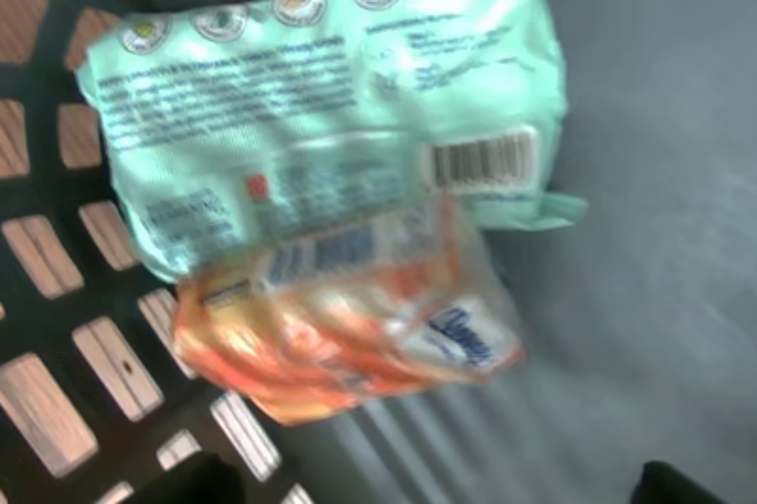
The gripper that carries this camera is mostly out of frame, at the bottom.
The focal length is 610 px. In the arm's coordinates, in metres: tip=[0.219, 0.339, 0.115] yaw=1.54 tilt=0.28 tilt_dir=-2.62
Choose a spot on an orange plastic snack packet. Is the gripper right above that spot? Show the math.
Orange plastic snack packet: at (360, 315)
Where the gripper would land: (463, 362)
Offset right in the picture ≈ -0.022 m
Offset up in the picture ≈ 0.016 m
Picture right, in the arm's axes = (cos(yaw), sin(yaw)) = (cos(1.54), sin(1.54)) = (0.031, 1.000)
Picture up, in the arm's axes = (-sin(yaw), cos(yaw)) = (-1.000, 0.031)
Move = offset right × picture right + offset up × picture up = -0.022 × (0.031, 1.000) + 0.016 × (-1.000, 0.031) = (-0.017, -0.022) m
Goal = tip + move = (0.219, 0.339) + (-0.017, -0.022) = (0.202, 0.317) m
Length of the move = √((-0.017)² + (-0.022)²) = 0.028 m
Lined up (within 0.02 m)? 0.028 ≥ 0.02, so no
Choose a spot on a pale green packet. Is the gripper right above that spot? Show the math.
Pale green packet: at (347, 94)
Where the gripper would land: (463, 362)
Offset right in the picture ≈ -0.031 m
Offset up in the picture ≈ 0.064 m
Picture right, in the arm's axes = (cos(yaw), sin(yaw)) = (cos(1.54), sin(1.54)) = (0.031, 1.000)
Picture up, in the arm's axes = (-sin(yaw), cos(yaw)) = (-1.000, 0.031)
Move = offset right × picture right + offset up × picture up = -0.031 × (0.031, 1.000) + 0.064 × (-1.000, 0.031) = (-0.065, -0.029) m
Goal = tip + move = (0.219, 0.339) + (-0.065, -0.029) = (0.154, 0.310) m
Length of the move = √((-0.065)² + (-0.029)²) = 0.071 m
Lined up (within 0.02 m)? 0.071 ≥ 0.02, so no
